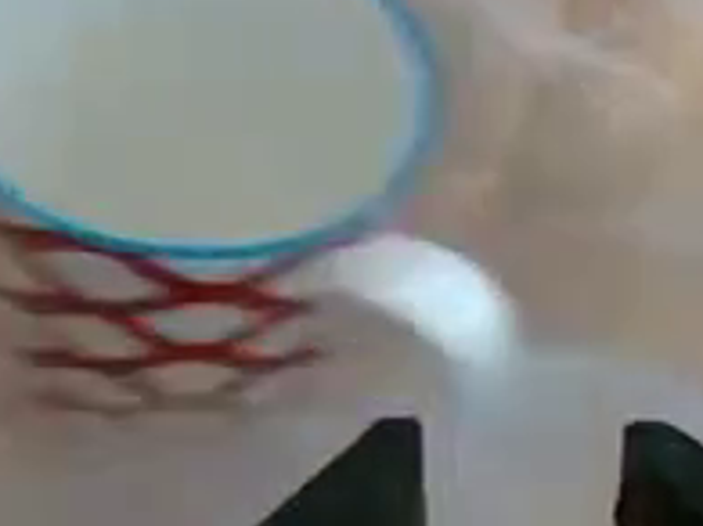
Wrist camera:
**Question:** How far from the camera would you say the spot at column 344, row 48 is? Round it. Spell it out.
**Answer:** twenty centimetres

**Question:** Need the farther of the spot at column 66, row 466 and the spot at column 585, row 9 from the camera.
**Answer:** the spot at column 585, row 9

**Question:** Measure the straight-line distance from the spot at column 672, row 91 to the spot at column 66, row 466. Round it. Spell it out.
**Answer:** twenty-three centimetres

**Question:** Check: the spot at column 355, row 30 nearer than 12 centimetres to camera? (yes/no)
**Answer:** no

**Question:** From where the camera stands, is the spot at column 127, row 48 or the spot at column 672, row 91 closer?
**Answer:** the spot at column 127, row 48

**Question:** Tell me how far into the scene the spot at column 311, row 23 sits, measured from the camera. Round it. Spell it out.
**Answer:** twenty-one centimetres

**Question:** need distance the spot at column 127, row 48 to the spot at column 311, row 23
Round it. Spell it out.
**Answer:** three centimetres

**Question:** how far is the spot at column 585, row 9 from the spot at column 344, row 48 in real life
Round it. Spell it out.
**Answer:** twenty-one centimetres

